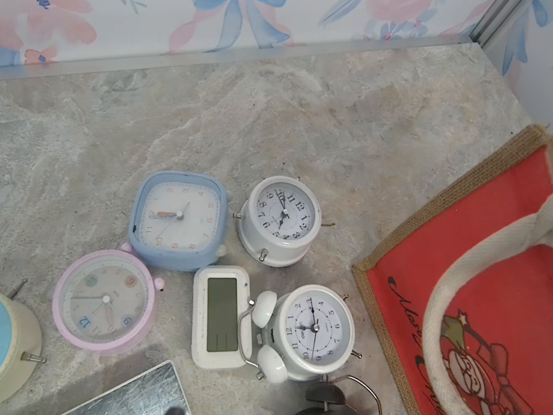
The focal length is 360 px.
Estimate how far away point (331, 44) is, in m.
0.569
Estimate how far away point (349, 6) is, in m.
0.554
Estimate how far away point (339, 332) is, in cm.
33.8
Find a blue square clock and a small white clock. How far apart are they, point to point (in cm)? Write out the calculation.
Blue square clock: pixel (181, 210), depth ≈ 36.1 cm
Small white clock: pixel (280, 212), depth ≈ 38.2 cm
Offset across the image ≈ 10.1 cm
Depth offset = 38.2 - 36.1 = 2.1 cm
Straight-line distance = sqrt(offset across the image^2 + depth offset^2) = sqrt(10.1^2 + 2.1^2) = 10.3 cm
